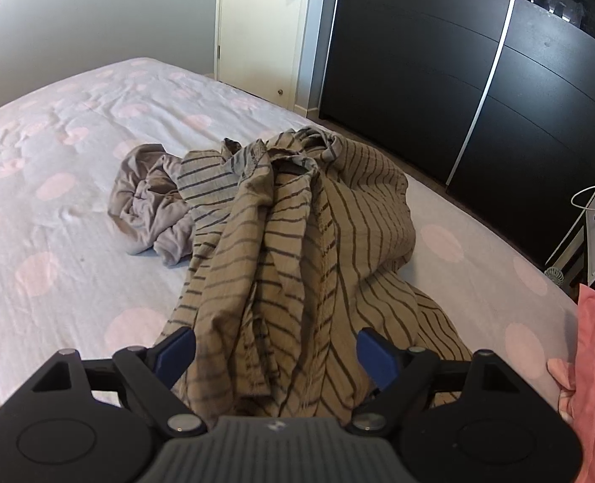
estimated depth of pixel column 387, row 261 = 228 millimeters
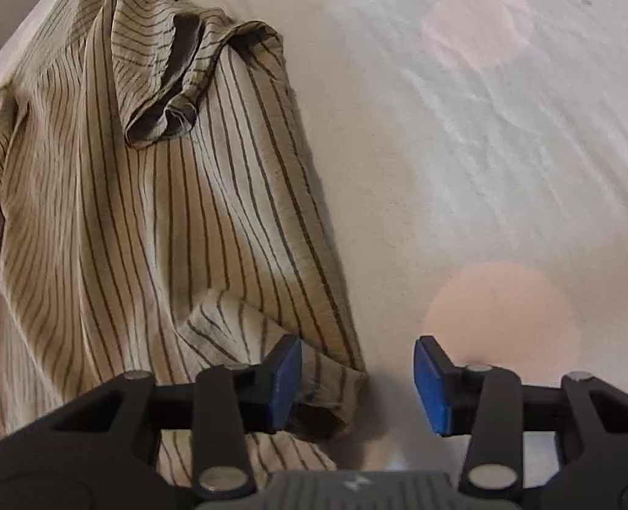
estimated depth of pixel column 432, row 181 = 222 millimeters
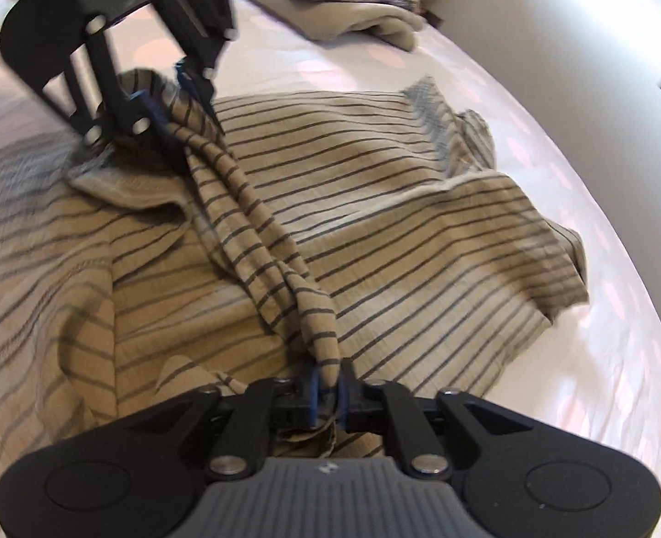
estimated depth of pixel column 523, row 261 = 259 millimeters
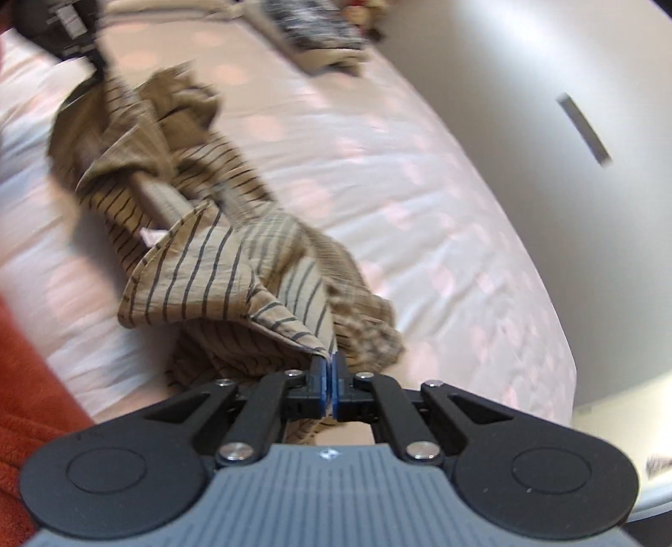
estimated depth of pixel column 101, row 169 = 205 millimeters
